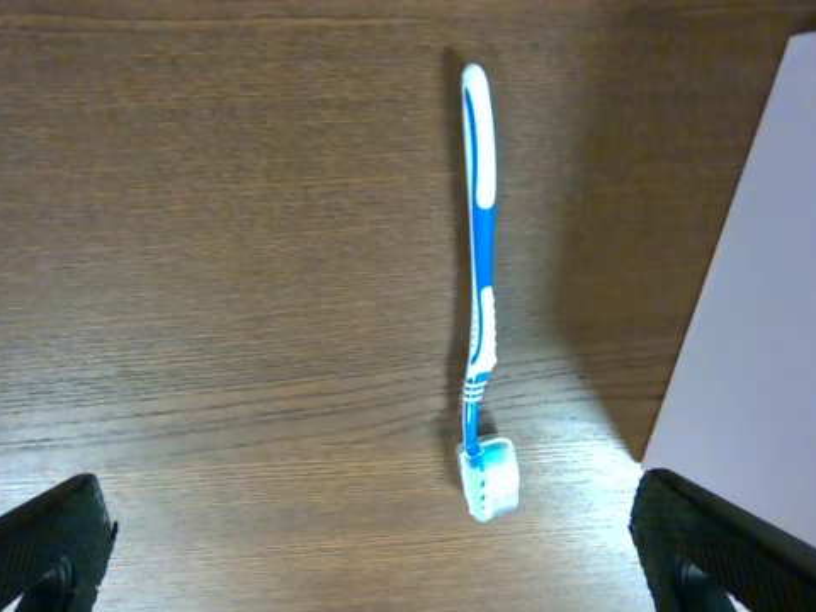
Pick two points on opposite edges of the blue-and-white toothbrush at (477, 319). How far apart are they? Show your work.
Real span ≈ 17.7 cm
Opposite edges: (462, 98), (492, 517)
Span in pixels = √((492 − 462)² + (517 − 98)²) = 420 px
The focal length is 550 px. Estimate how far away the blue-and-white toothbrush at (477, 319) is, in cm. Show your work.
Distance from the camera = focal length × real span / span in pixels = 550 × 17.7 / 420 = 23.2 cm
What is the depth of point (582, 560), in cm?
28.4
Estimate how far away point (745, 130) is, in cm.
21.0
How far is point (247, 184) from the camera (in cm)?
20.5
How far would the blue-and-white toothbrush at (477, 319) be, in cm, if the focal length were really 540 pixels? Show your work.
Distance from the camera = focal length × real span / span in pixels = 540 × 17.7 / 420 = 22.8 cm
